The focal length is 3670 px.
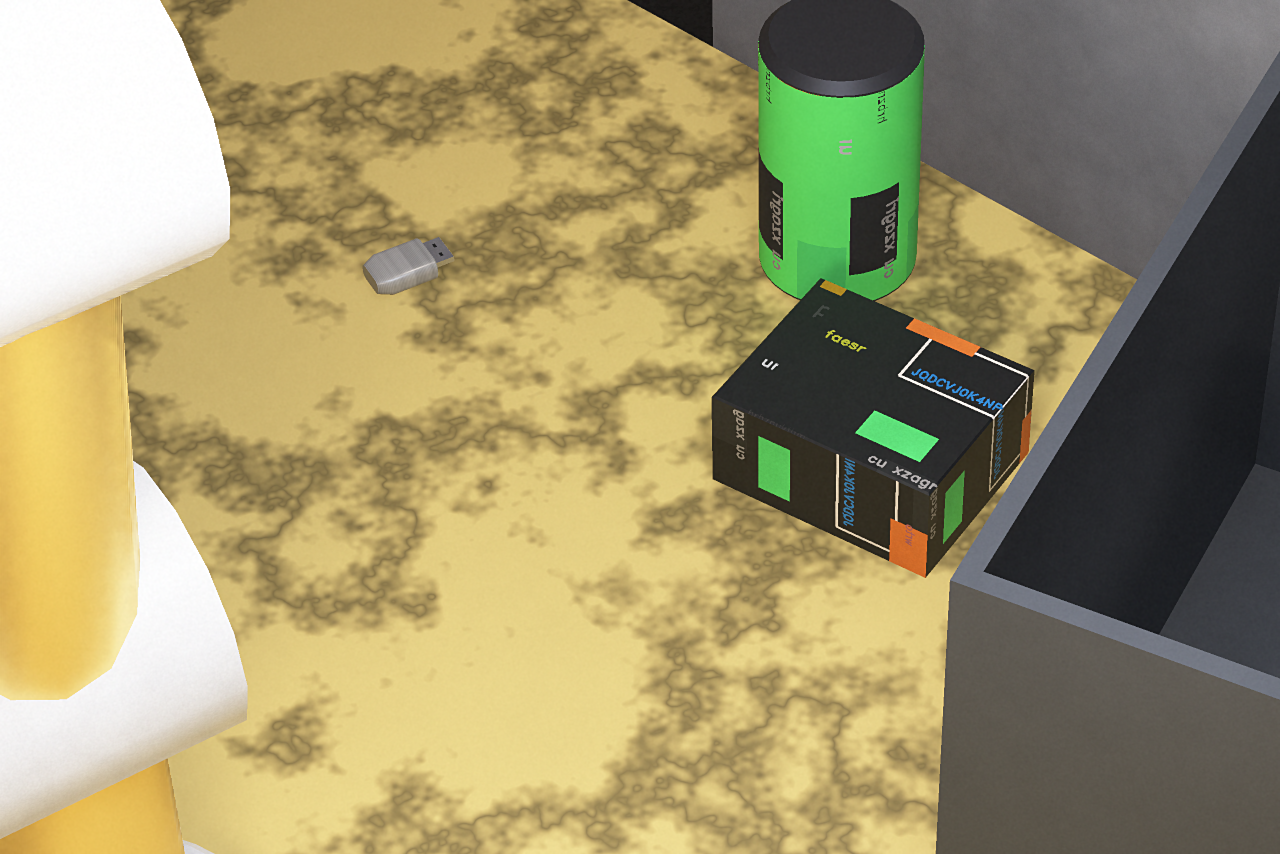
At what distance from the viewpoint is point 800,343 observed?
1439mm

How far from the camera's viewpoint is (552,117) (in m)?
1.611

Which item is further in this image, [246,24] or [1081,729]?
[246,24]

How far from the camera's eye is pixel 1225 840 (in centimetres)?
113.7

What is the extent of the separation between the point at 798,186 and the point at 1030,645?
15.55 inches

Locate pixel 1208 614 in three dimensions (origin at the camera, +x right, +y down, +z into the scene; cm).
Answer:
(21.6, 7.1, 139.4)

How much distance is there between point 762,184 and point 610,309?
84 mm

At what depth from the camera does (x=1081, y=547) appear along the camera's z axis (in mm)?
1227

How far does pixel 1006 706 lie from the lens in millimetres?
1145

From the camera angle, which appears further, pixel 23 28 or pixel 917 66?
pixel 917 66

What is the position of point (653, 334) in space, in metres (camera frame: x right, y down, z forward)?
(0.006, -0.038, 1.514)

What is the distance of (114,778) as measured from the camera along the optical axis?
3.696ft

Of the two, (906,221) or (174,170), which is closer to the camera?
(174,170)

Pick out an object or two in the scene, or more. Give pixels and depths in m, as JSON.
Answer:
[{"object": "can", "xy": [839, 145], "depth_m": 1.453}]

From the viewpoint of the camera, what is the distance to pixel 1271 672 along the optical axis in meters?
1.373

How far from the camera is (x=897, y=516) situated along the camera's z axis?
1400 mm

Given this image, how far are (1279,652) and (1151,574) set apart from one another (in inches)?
2.88

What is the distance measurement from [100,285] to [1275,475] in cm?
64.0
